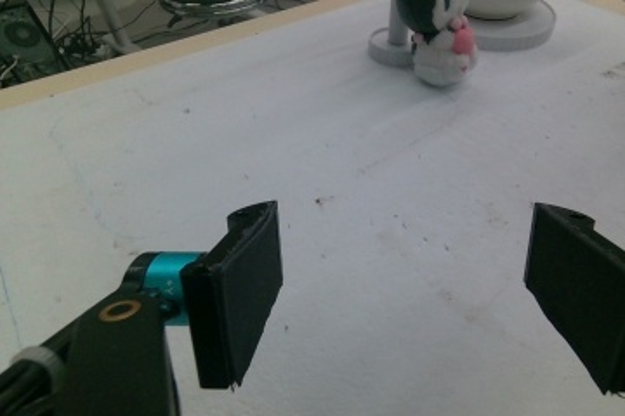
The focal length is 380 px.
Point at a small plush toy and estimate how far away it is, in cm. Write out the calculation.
Location: (443, 47)
Edge pixels: (414, 44), (471, 33)
Apparent span = √((471 - 414)² + (44 - 33)²) = 58 px
True span ≈ 4.8 cm
Distance = focal length × true span / apparent span = 380 × 4.8 / 58 = 31.4 cm
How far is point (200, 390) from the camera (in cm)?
17.1
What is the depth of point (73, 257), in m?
0.215
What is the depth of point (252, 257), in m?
0.084
